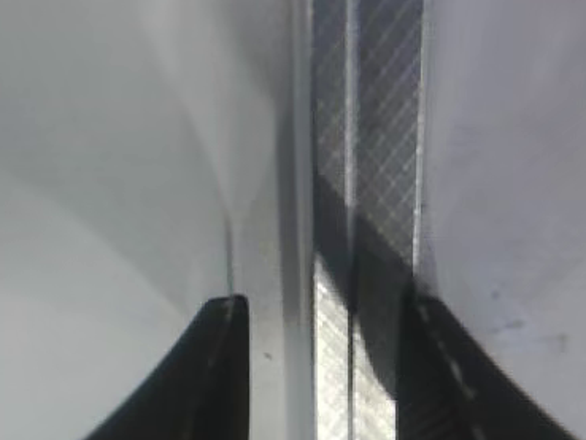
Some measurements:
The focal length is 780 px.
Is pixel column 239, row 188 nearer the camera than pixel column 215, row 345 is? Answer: nope
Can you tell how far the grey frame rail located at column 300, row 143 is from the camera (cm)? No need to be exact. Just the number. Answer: 12
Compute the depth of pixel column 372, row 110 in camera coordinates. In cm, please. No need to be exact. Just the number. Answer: 12
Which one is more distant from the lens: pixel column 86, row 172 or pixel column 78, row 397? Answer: pixel column 78, row 397
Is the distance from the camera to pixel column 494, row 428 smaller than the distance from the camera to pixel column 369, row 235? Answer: yep
